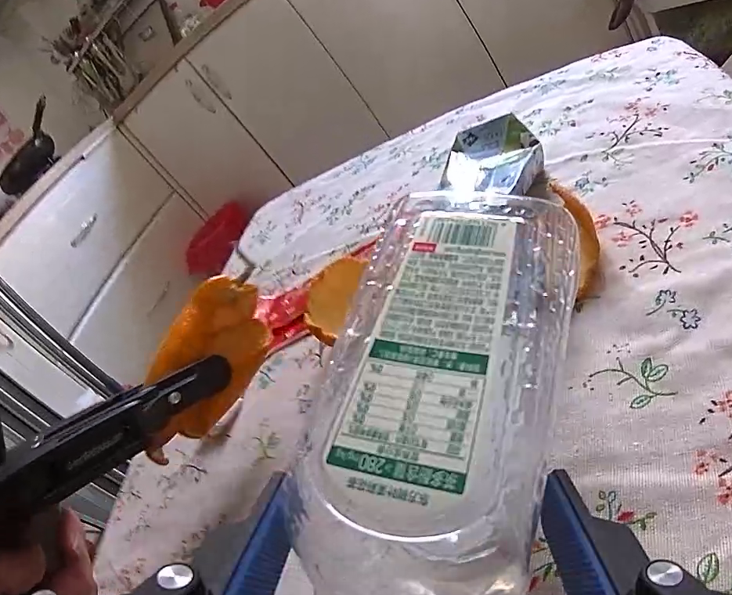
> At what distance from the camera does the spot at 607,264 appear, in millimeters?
201
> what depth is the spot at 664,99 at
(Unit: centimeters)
26.5
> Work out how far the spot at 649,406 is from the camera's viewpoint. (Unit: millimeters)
143
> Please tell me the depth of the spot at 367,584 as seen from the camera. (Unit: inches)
3.4
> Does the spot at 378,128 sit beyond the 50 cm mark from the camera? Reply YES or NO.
YES.
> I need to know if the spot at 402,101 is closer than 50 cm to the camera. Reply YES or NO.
NO.
